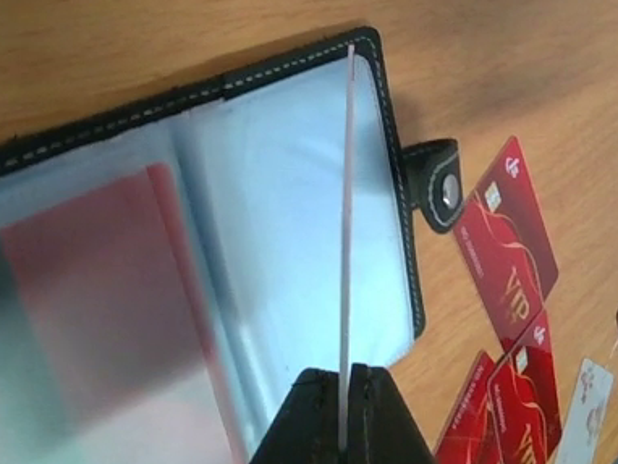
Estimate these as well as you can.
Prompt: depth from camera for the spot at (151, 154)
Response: roughly 13.1 centimetres

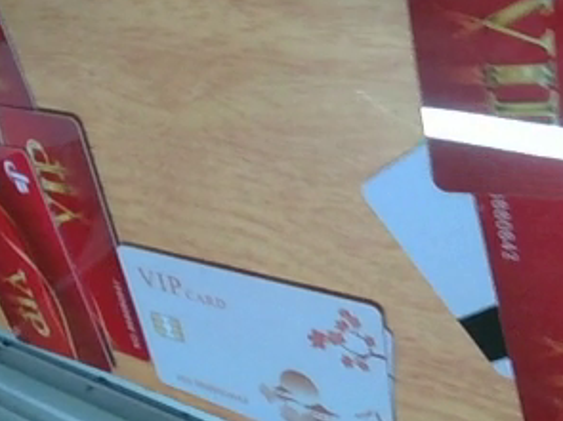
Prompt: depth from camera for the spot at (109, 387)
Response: roughly 30.0 centimetres

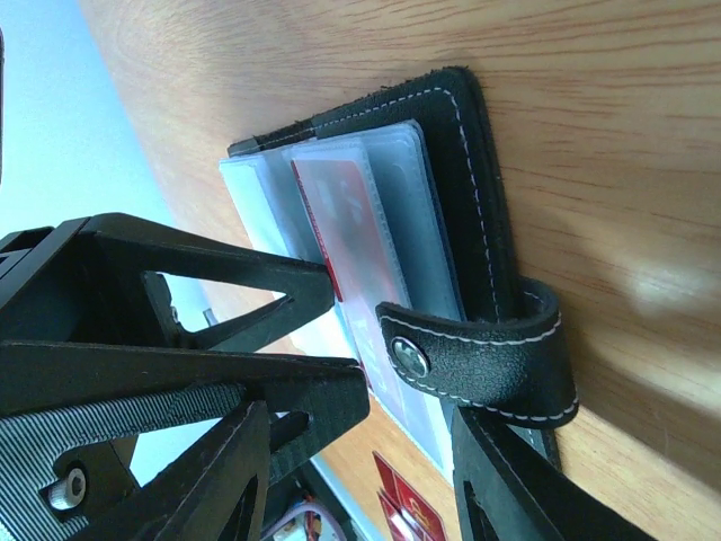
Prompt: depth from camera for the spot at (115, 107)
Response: roughly 53.2 centimetres

